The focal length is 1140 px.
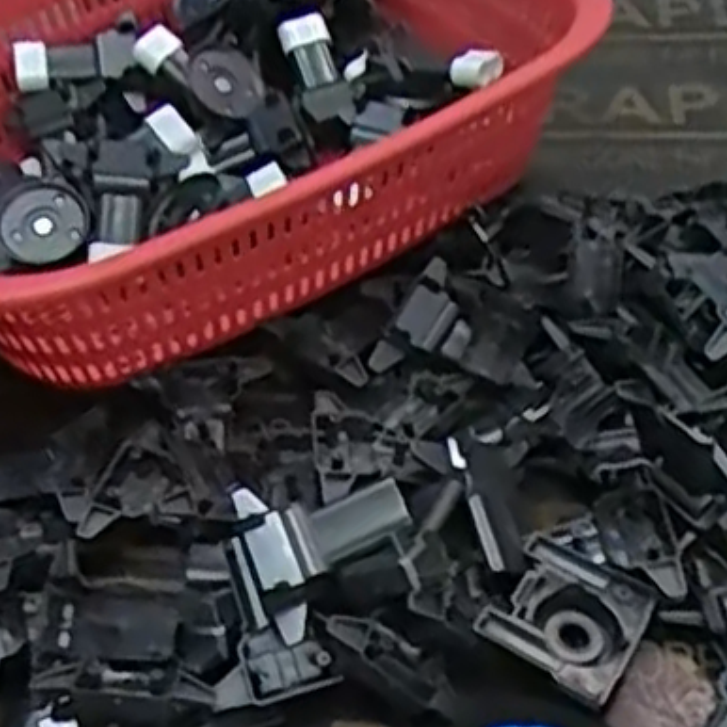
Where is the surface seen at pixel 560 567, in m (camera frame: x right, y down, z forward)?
(0.070, 0.073, 0.404)

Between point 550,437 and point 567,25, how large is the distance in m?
0.189

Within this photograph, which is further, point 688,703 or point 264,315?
point 264,315

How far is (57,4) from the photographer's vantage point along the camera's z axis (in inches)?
22.80

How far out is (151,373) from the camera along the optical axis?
0.483 meters

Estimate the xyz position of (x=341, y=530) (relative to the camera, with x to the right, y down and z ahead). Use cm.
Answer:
(-0.7, 5.7, 38.3)

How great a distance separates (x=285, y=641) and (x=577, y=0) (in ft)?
1.006

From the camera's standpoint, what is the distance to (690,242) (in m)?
0.524

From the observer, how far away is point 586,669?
0.378m

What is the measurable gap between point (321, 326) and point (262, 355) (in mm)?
30

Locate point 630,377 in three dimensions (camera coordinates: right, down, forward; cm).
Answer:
(10.5, 0.6, 44.7)

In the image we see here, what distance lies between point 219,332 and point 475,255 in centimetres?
11.7

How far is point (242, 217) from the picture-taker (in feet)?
1.432

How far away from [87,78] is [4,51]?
0.142ft

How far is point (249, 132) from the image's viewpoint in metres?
0.560

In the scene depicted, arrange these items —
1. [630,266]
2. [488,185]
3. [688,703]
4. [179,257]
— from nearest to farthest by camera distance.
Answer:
[688,703] → [179,257] → [630,266] → [488,185]

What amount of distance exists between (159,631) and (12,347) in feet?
0.502

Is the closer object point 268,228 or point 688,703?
point 688,703

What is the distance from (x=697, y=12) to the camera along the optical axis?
680mm

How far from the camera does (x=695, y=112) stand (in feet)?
2.018

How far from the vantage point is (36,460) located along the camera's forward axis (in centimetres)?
46.3

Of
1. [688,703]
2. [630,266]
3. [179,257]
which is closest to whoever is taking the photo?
[688,703]

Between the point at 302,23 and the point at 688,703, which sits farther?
the point at 302,23
